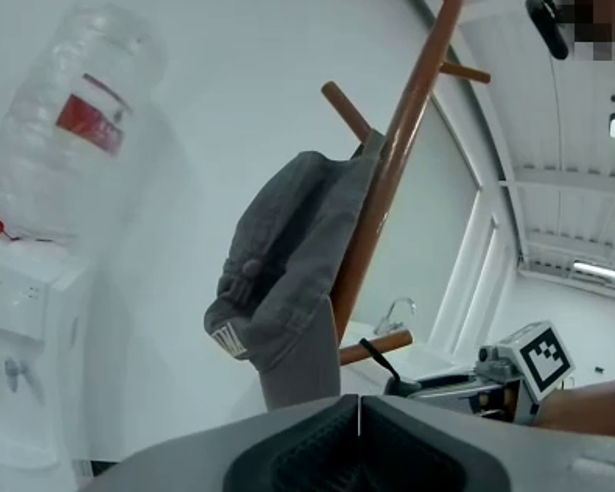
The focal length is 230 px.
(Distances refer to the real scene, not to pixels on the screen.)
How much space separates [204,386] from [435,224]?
6.104 feet

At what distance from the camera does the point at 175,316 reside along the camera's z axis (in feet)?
2.27

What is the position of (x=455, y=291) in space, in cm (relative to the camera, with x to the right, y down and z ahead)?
(154.2, 45.7, 212.0)

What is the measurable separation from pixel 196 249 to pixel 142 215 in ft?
0.60

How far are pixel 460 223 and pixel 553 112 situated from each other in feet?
4.38

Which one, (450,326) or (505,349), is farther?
(450,326)

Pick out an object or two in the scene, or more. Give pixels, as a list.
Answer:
- bottle (69, 120)
- water dispenser (7, 355)

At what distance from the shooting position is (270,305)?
0.16 meters

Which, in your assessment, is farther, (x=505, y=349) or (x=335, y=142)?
(x=335, y=142)

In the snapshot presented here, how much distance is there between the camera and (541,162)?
167.7 cm

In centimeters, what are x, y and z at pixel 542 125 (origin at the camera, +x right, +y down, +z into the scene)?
(194.4, -116.9, 134.8)

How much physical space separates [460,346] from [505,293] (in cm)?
154.0

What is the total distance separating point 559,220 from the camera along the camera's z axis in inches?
83.20

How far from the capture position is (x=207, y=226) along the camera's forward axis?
2.378 ft

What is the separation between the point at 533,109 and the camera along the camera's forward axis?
129.9 cm

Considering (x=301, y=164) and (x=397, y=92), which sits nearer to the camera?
(x=301, y=164)

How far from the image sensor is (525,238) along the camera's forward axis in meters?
2.73

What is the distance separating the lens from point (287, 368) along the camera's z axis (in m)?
0.16
